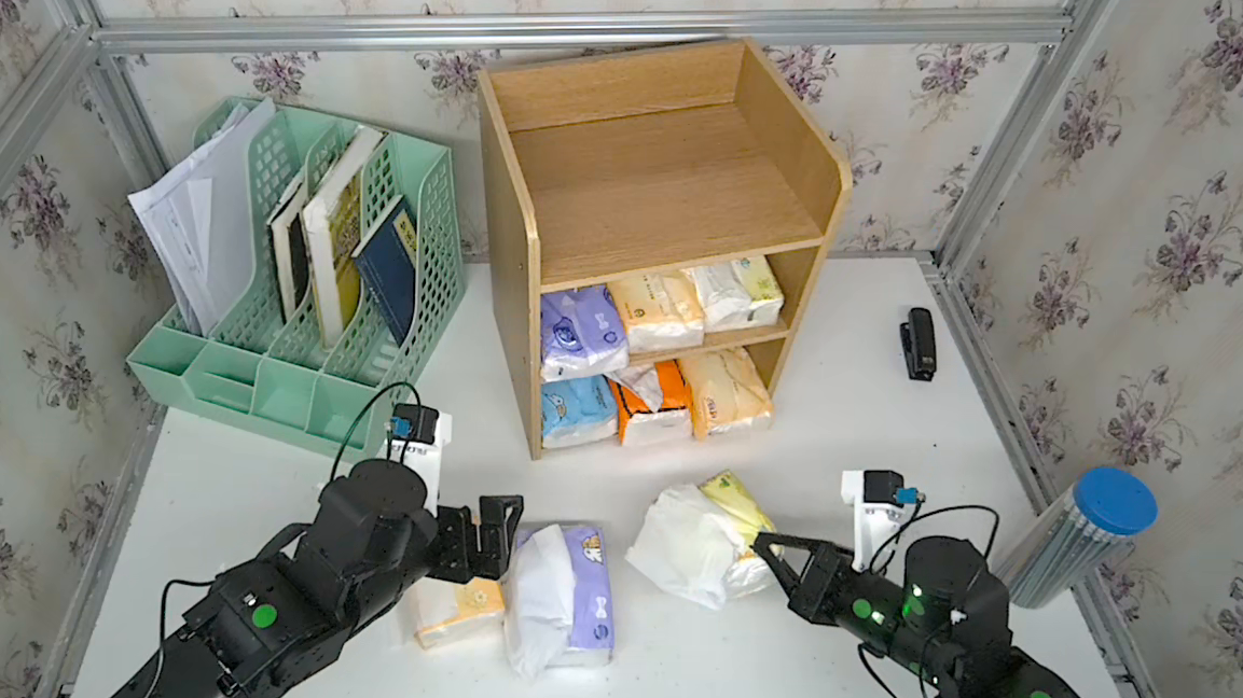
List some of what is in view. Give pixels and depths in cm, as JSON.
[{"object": "purple wet wipes pack", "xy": [582, 332], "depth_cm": 85.3}, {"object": "white cover book", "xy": [289, 226], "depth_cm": 97.4}, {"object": "yellow cover book", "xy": [333, 217], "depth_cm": 91.6}, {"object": "white green tissue pack", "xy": [736, 293], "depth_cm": 88.7}, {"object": "green plastic file organizer", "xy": [359, 292], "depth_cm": 102.9}, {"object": "small black stapler", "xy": [917, 331], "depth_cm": 109.2}]
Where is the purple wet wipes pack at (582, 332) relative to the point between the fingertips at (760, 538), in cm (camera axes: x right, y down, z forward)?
-17.2, -20.3, 7.7
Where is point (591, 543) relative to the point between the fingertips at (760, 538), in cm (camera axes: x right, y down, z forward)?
-16.2, 3.1, 9.6
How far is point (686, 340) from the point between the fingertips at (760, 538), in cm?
22.6
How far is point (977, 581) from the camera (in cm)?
57.8
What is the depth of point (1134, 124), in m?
0.904
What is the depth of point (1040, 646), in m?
0.863
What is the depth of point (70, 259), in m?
0.958
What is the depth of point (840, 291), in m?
1.227
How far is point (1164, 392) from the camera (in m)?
0.867
